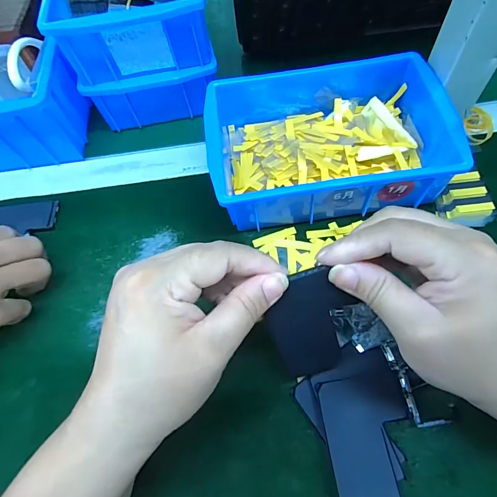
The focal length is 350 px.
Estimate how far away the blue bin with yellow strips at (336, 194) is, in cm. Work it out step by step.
Endpoints: (206, 161), (463, 123)
Actual span ≈ 23.6 cm
Apparent span = √((463 - 206)² + (161 - 123)²) = 260 px
Depth = focal length · actual span / apparent span = 350 · 23.6 / 260 = 31.8 cm
